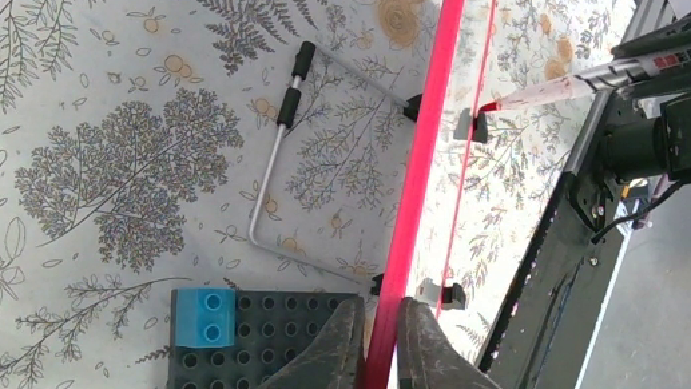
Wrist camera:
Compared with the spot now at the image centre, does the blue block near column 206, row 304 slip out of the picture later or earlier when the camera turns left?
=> later
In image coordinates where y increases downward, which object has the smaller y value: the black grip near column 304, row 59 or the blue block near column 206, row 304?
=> the black grip
